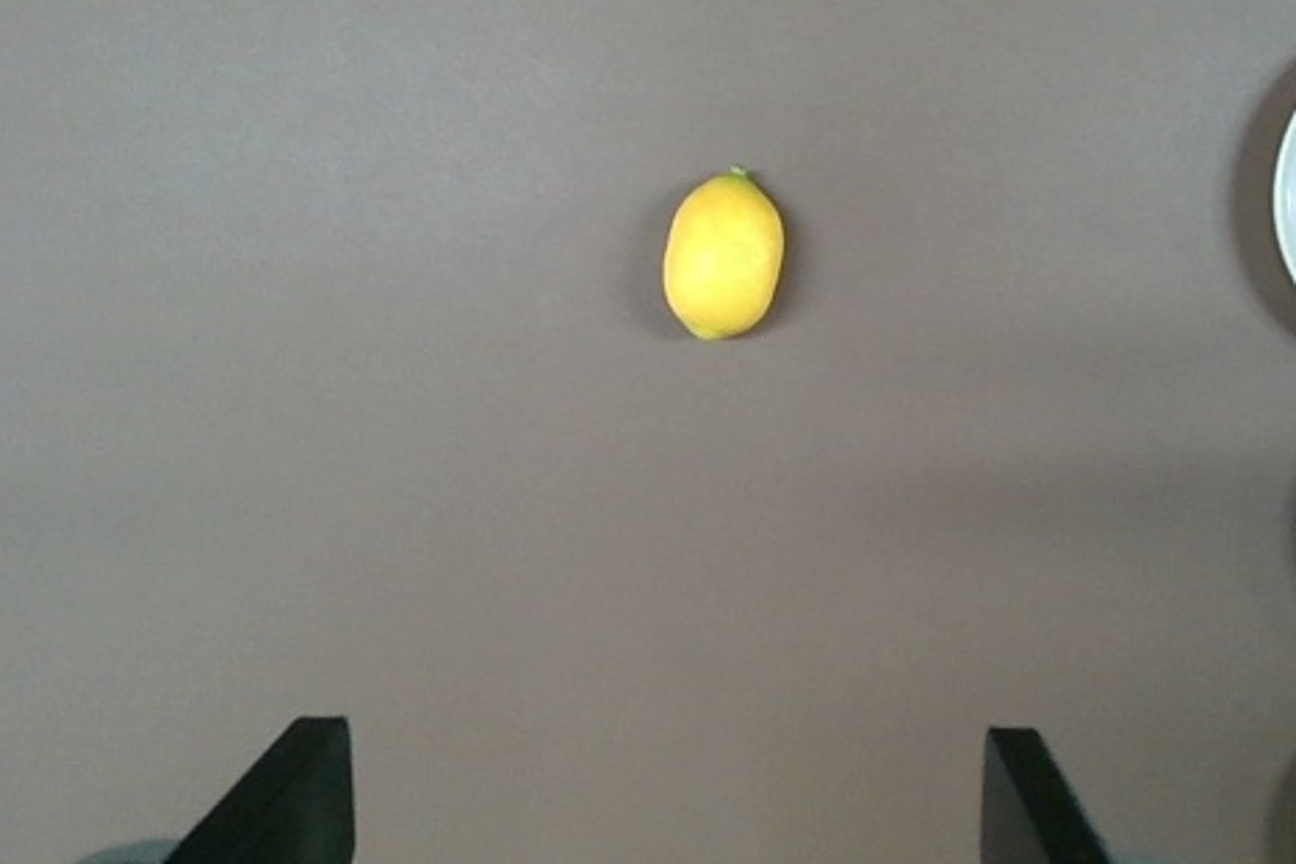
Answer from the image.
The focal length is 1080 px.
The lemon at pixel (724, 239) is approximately 6.1 cm in width.
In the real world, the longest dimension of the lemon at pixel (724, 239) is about 8.7 cm.
